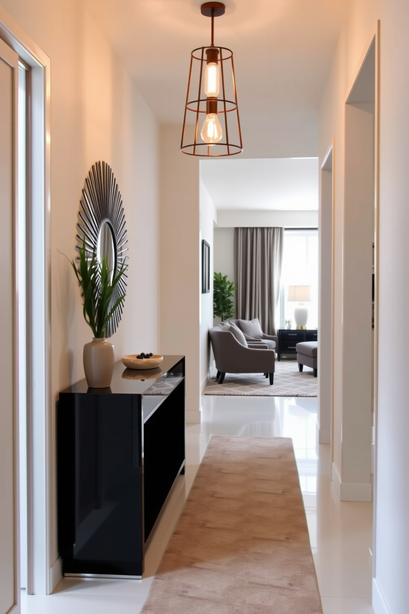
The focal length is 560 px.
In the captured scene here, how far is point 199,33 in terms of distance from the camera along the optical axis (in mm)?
3201

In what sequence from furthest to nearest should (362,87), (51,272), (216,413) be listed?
(216,413)
(362,87)
(51,272)

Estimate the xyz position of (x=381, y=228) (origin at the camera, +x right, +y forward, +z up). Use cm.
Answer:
(66, 209, 29)

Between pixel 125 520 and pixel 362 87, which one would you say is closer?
pixel 125 520

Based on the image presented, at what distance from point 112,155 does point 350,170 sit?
1394mm

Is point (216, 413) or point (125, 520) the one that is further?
point (216, 413)

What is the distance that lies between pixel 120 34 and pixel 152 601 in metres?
2.90

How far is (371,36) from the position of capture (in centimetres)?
226

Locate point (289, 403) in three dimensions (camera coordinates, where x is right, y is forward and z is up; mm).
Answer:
(963, 6328, -1093)

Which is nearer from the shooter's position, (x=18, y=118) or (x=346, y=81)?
(x=18, y=118)

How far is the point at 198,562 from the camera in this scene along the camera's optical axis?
2.48 m

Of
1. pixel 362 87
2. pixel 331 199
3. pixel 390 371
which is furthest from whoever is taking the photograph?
pixel 331 199

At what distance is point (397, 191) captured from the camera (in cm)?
186

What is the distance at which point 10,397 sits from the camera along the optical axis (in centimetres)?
197

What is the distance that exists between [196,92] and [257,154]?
1287 mm

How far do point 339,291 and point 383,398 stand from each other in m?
1.44

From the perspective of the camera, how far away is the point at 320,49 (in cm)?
341

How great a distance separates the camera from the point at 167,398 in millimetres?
3465

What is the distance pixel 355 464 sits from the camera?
3225mm

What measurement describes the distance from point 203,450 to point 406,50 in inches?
129

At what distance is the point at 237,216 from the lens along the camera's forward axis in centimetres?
1057

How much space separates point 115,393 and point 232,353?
5.35 metres

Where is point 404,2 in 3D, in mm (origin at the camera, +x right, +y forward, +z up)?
(634, 1776, 967)
